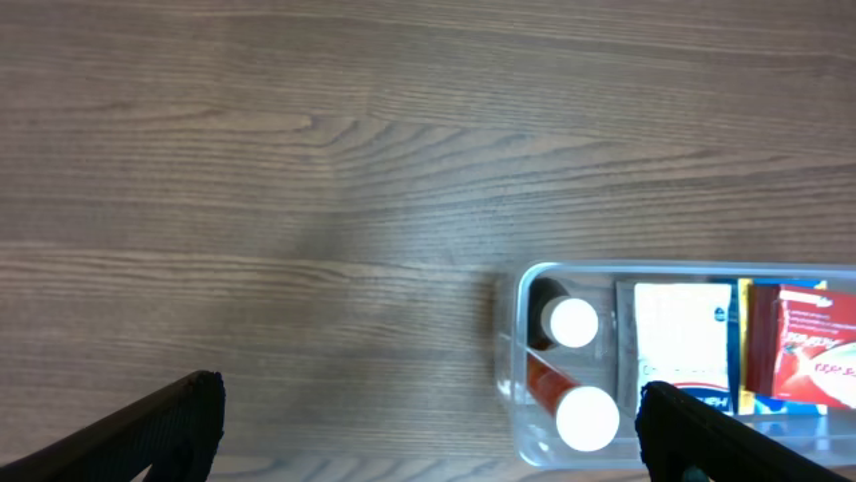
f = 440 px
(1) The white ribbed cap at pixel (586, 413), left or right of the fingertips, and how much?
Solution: 0.085 meters right
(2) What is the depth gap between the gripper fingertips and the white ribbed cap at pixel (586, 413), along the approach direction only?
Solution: approx. 0.098 meters
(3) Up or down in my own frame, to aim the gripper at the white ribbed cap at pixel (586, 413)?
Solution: down
